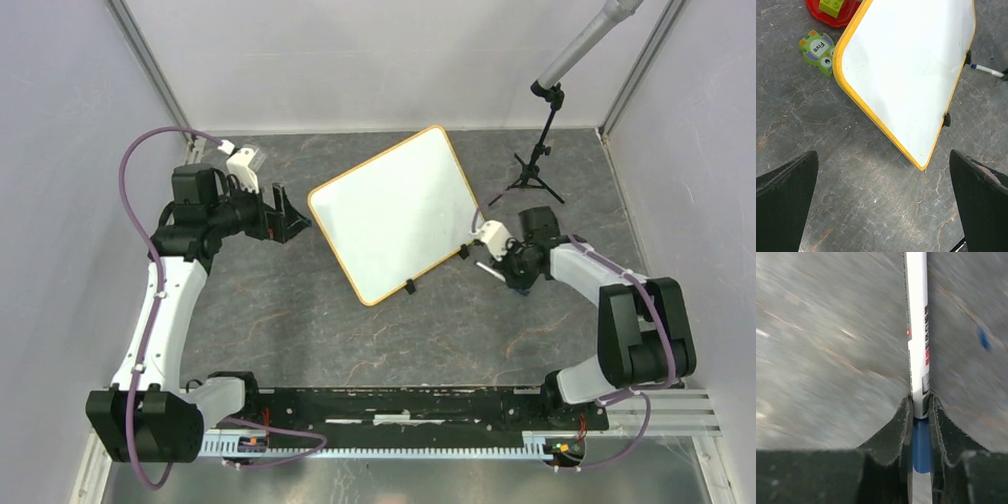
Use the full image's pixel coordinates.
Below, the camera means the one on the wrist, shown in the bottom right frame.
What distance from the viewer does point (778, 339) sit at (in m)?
0.137

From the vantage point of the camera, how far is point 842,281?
0.402 feet

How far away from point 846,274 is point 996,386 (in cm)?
10.0

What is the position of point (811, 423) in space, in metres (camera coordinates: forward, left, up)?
(0.161, 0.040, -0.026)

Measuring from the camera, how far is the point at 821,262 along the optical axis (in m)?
0.119

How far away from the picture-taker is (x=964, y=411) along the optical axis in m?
0.154

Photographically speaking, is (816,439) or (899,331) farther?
(816,439)

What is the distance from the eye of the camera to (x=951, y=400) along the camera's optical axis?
5.91 inches

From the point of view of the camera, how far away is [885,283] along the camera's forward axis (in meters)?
0.122

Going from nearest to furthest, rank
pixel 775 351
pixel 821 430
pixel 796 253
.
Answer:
pixel 796 253 → pixel 775 351 → pixel 821 430

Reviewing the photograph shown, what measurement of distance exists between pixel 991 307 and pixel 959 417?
67 mm

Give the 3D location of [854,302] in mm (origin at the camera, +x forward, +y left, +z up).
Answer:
(127, 13, 36)

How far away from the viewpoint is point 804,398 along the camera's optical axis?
0.152 m

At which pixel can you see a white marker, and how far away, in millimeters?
(916, 317), 122 millimeters

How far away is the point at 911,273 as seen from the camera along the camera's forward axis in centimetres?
11.3

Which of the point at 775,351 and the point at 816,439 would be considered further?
the point at 816,439

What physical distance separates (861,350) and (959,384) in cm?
5.8

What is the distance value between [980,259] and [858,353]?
0.075 metres
